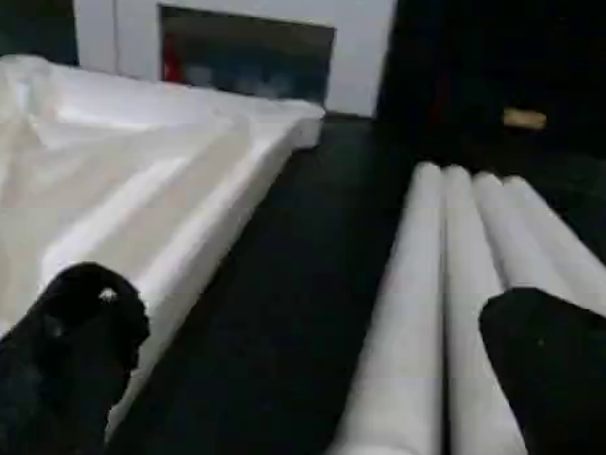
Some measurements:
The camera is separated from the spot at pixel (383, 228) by 0.481 m.
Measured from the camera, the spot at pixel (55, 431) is 0.066 m away.
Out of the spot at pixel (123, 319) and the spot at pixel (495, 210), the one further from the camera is the spot at pixel (495, 210).
